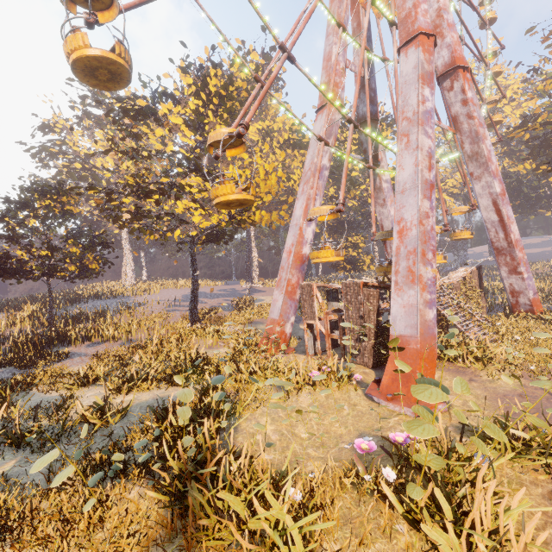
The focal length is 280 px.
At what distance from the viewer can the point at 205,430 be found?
6.62 meters

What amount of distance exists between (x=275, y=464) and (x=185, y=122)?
21479 millimetres

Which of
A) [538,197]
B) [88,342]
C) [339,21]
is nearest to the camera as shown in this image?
[339,21]

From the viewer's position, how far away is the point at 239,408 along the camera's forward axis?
8992mm

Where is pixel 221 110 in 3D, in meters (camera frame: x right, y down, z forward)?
(-4.27, -12.89, 21.53)

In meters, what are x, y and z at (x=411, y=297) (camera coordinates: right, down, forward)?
(4.93, 0.80, 10.02)

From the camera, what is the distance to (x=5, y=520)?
17.6ft

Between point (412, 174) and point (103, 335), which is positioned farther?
point (103, 335)

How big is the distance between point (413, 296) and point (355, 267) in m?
30.3

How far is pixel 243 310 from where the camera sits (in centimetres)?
2725

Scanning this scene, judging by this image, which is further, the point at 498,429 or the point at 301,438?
the point at 301,438

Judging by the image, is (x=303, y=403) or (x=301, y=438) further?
(x=303, y=403)

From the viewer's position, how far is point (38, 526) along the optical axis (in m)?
5.37

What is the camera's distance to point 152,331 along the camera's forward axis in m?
21.4

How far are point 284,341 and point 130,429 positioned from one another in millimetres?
9251

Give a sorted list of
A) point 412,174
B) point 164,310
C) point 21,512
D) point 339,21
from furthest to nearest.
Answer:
point 164,310
point 339,21
point 412,174
point 21,512

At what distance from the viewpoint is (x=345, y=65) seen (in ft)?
60.8

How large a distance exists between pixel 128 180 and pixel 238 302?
59.4 feet

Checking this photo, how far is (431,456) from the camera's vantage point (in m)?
4.23

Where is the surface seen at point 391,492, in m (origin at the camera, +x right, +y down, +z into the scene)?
(1.74, 3.28, 4.17)

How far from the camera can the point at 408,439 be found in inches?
209

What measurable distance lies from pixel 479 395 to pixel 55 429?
14.0 meters

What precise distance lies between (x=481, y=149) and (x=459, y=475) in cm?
1785
